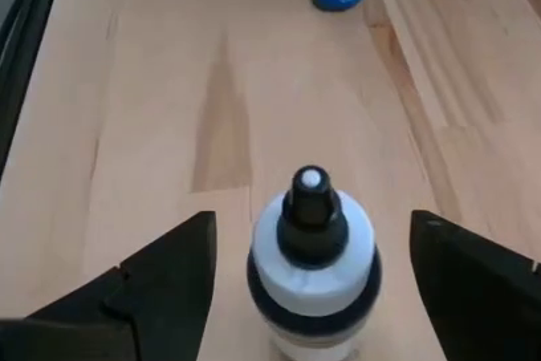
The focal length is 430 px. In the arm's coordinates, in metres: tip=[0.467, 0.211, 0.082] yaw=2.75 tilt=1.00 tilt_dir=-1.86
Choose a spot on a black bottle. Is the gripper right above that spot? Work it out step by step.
Black bottle: pixel (313, 262)
Going straight down, the gripper lands at: (320, 227)
Error right in the image: about -0.002 m
Error up in the image: about -0.014 m
Image right, in the arm's axes = (cos(yaw), sin(yaw)) = (cos(2.75), sin(2.75)) = (-0.924, 0.382)
Image up, in the arm's axes = (-sin(yaw), cos(yaw)) = (-0.382, -0.924)
Move = error right * image right + error up * image up = -0.002 * (-0.924, 0.382) + (-0.014) * (-0.382, -0.924) = (0.007, 0.012) m
New position = tip + move = (0.467, 0.211) + (0.007, 0.012) = (0.474, 0.223) m
Length of the move = sqrt(0.007^2 + 0.012^2) = 0.014 m
Lined up (within 0.02 m)? 0.014 < 0.02, so yes
